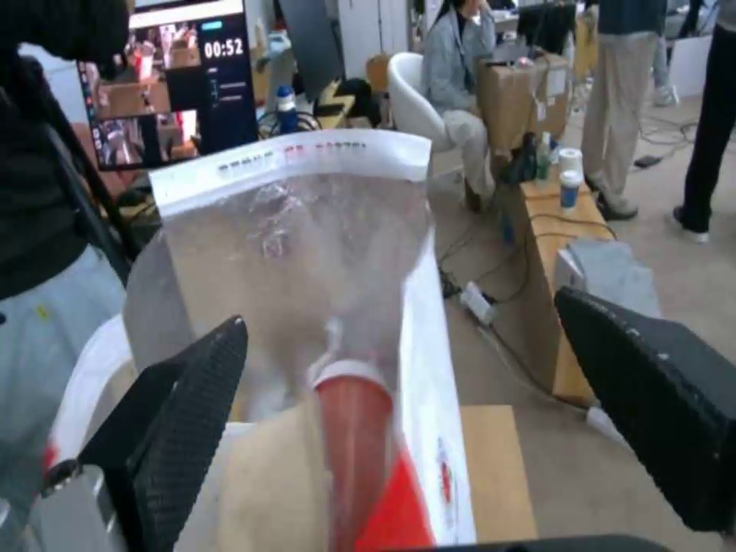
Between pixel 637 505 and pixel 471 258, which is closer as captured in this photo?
pixel 637 505

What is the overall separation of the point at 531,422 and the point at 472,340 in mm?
393

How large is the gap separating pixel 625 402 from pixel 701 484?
1.9 cm

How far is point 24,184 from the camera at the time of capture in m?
0.637

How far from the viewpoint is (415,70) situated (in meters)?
2.266

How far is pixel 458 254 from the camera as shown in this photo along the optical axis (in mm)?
2150

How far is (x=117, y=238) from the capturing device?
900 mm

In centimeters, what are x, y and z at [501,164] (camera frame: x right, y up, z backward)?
(71.0, 47.8, -198.7)

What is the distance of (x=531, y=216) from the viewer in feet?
5.304

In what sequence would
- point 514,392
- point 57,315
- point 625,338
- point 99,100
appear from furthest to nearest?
point 514,392 → point 99,100 → point 57,315 → point 625,338

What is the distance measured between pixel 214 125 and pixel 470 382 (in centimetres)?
118.0

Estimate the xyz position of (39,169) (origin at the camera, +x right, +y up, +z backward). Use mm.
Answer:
(-594, 157, -663)

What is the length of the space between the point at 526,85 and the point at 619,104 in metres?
0.616

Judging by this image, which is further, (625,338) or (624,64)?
(624,64)

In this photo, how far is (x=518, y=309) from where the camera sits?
178.9 cm

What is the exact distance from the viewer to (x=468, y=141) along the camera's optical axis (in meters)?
2.115

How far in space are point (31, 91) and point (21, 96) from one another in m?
0.015

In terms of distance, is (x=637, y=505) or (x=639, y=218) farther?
(x=639, y=218)

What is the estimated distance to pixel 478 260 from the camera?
2097 mm

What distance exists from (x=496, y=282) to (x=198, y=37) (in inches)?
61.03

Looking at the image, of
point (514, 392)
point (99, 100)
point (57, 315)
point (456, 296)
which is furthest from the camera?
point (456, 296)

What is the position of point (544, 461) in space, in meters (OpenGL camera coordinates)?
(0.594, -0.449, -1.252)

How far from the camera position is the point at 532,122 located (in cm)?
187.4
